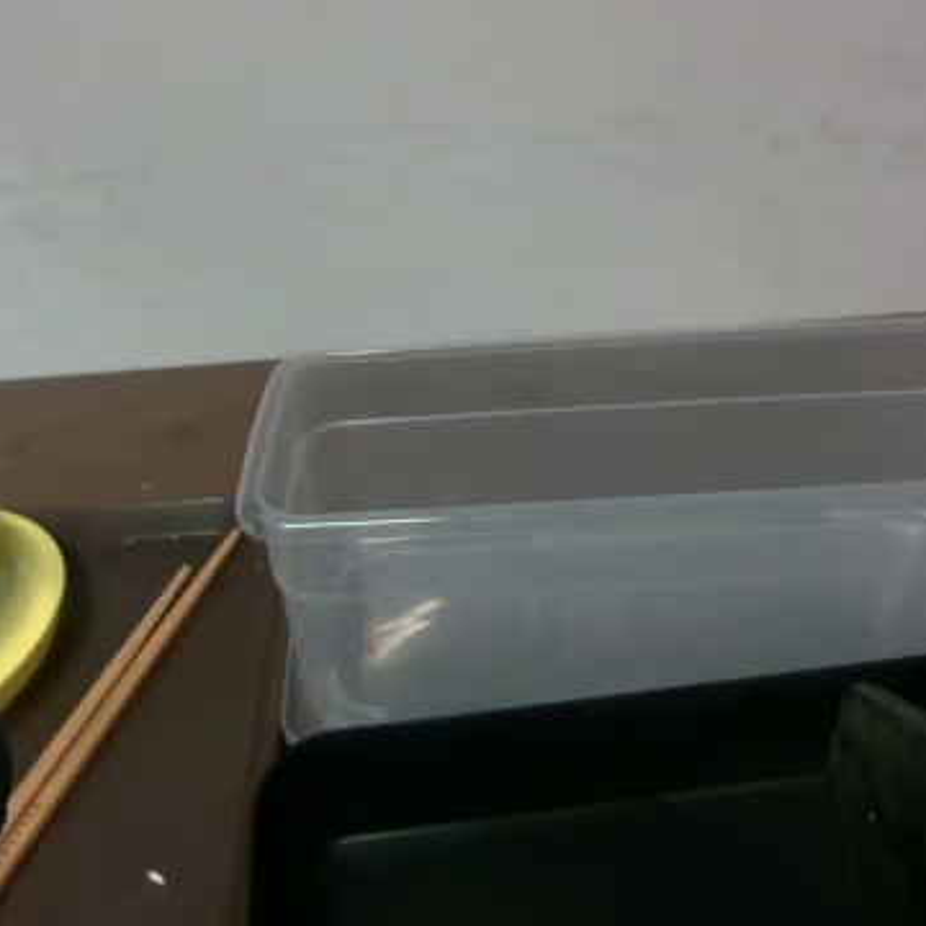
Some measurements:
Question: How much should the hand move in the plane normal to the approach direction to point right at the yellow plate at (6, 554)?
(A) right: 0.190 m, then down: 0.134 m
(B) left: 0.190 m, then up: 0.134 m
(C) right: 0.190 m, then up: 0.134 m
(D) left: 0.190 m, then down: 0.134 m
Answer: D

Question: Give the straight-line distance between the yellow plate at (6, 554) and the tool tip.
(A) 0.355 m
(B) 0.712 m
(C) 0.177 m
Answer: A

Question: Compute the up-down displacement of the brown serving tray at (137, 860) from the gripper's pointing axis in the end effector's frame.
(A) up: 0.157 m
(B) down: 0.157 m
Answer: B

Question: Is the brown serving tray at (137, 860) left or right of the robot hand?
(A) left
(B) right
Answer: A

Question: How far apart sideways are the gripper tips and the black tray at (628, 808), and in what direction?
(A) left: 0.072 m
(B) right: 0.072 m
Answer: B

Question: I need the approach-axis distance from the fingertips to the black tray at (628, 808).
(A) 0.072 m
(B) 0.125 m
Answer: B

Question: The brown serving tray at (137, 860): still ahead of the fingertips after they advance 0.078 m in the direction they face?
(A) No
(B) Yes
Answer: B

